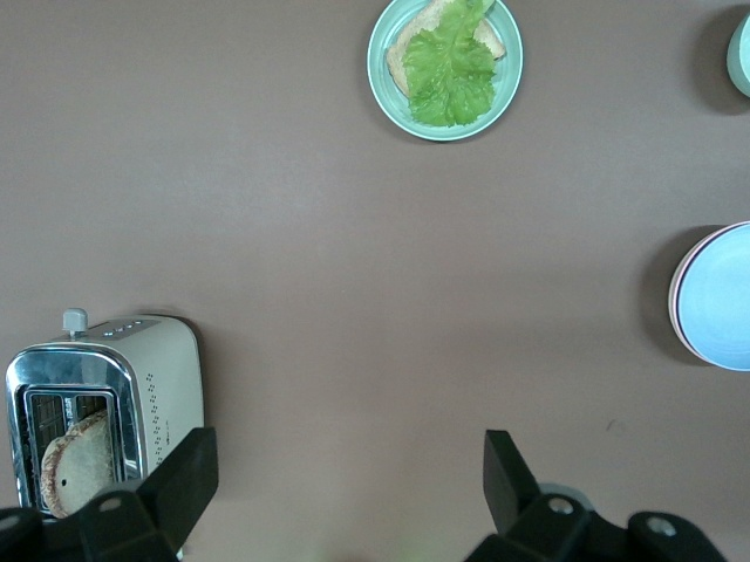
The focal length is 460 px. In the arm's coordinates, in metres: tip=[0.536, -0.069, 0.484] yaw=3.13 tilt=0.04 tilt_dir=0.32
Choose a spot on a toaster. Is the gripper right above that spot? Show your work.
Toaster: pixel (131, 368)
Spot straight below the gripper: (386, 296)
Gap right in the picture: about -0.274 m
Gap up in the picture: about -0.057 m
Picture right, in the arm's axes = (cos(yaw), sin(yaw)) = (cos(3.13), sin(3.13)) = (-1.000, 0.012)
Picture up, in the arm's axes = (-sin(yaw), cos(yaw)) = (-0.012, -1.000)
Move = gap right * picture right + gap up * picture up = -0.274 * (-1.000, 0.012) + (-0.057) * (-0.012, -1.000) = (0.275, 0.054) m
Target = tip + move = (0.536, -0.069) + (0.275, 0.054) = (0.811, -0.015) m
Distance to move = sqrt(0.275^2 + 0.054^2) = 0.280 m
Lined up (within 0.02 m)? 0.280 >= 0.02, so no
